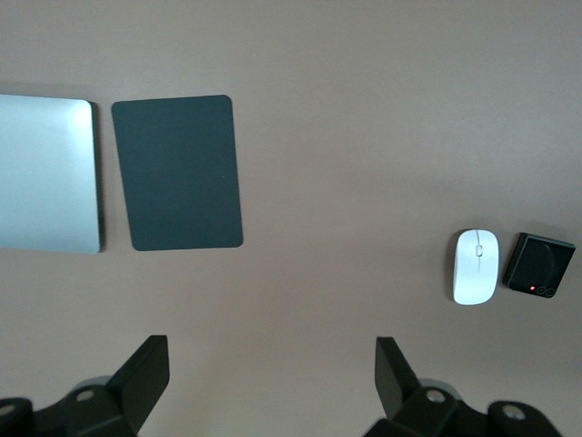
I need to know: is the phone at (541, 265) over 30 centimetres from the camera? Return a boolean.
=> true
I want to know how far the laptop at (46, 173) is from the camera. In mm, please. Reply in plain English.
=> The laptop at (46, 173) sits 481 millimetres from the camera.
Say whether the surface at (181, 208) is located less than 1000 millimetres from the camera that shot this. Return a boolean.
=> true
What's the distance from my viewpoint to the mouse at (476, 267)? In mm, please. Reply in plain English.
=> The mouse at (476, 267) sits 485 millimetres from the camera.
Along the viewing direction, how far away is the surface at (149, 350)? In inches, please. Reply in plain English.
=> The distance between the lens and the surface at (149, 350) is 5.2 inches.
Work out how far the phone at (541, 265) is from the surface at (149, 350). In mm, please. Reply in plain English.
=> The vector from the phone at (541, 265) to the surface at (149, 350) has a length of 538 millimetres.
